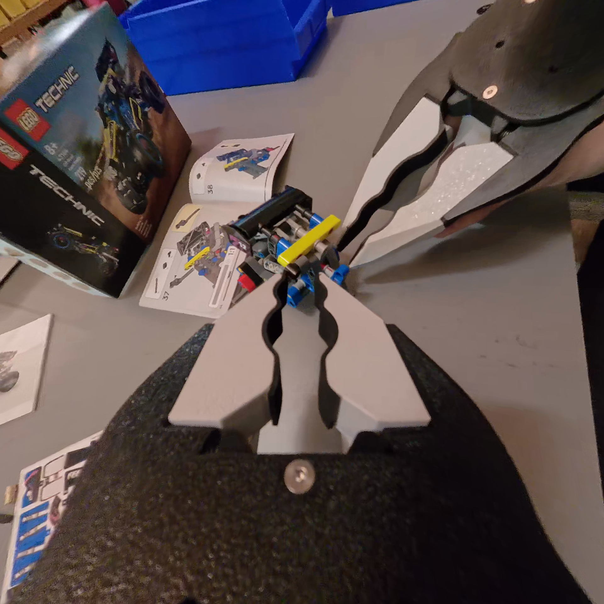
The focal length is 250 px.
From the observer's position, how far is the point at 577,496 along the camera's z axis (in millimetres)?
128

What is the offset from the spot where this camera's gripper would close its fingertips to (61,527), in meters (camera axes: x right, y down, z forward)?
(-0.045, 0.056, -0.105)

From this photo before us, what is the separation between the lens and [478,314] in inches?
7.01

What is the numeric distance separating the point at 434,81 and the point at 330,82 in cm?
29.2

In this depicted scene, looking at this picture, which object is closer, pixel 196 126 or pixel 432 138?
pixel 432 138

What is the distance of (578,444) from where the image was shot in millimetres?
136

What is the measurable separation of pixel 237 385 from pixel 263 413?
0.011 metres

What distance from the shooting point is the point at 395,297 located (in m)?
0.198

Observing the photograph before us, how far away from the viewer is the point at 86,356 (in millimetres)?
239

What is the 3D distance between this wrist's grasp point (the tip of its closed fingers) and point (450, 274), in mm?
123

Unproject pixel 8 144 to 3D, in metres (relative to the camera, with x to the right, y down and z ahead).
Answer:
(-0.204, -0.110, 0.176)

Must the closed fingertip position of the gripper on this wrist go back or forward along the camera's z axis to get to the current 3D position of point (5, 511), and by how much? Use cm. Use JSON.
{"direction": "forward", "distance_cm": 3.7}

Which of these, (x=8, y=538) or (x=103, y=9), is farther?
(x=103, y=9)

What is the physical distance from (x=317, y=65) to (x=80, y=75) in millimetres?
332

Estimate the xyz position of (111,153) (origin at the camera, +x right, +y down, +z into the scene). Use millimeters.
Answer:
(-185, -144, 246)

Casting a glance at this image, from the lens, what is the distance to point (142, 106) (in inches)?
11.16

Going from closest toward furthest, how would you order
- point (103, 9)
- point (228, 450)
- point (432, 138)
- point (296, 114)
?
point (228, 450), point (432, 138), point (103, 9), point (296, 114)

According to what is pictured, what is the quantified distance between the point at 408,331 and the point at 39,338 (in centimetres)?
35.5

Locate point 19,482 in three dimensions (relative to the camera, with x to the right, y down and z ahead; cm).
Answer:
(-21.9, 14.0, 19.7)

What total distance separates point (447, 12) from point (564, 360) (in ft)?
1.736

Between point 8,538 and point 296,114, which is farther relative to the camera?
point 296,114

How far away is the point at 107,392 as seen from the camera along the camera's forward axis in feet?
0.710

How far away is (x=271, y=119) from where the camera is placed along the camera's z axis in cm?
35.7

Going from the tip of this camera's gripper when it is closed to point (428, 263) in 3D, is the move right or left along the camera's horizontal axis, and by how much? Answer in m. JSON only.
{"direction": "right", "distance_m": 0.102}

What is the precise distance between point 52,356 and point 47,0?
1933 mm

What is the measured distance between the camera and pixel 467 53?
134 millimetres

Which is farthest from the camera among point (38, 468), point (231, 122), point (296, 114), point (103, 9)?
point (231, 122)
